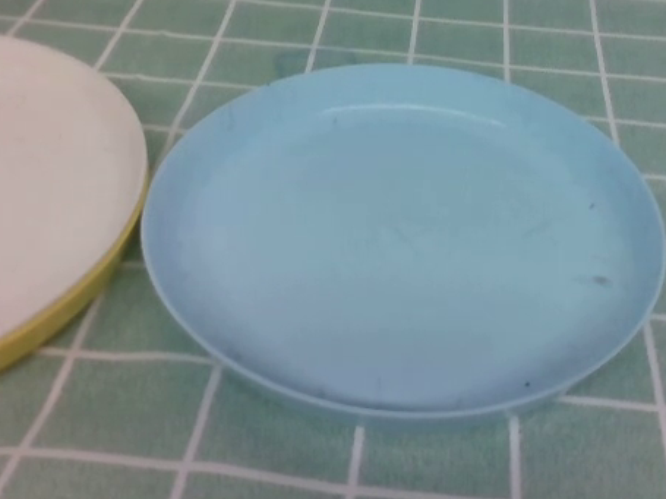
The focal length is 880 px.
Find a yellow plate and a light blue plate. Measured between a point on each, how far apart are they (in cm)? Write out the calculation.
Yellow plate: at (51, 157), depth ≈ 35.9 cm
Light blue plate: at (400, 245), depth ≈ 33.7 cm
Gap across the image ≈ 14.5 cm
Depth gap = 35.9 - 33.7 = 2.2 cm
Total distance = sqrt(gap across the image^2 + depth gap^2) = sqrt(14.5^2 + 2.2^2) = 14.7 cm
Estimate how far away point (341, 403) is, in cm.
27.9
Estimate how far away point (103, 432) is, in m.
0.27
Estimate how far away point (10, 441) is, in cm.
26.7
